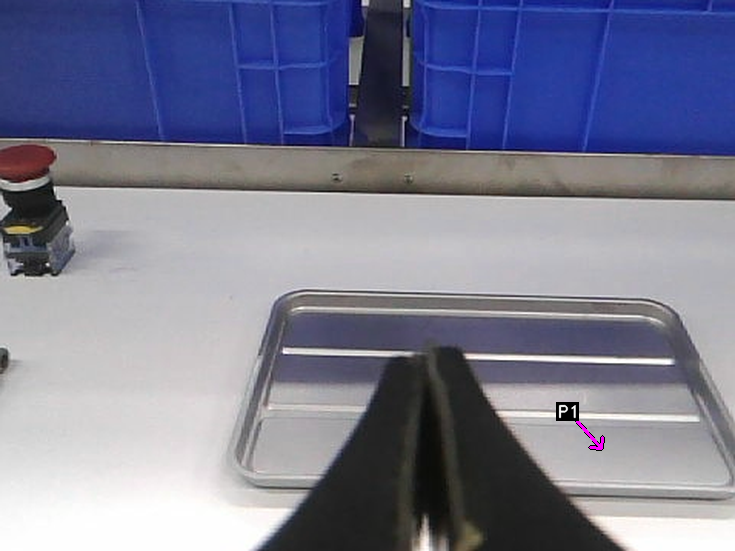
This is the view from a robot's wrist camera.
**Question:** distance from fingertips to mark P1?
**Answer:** 26.9 centimeters

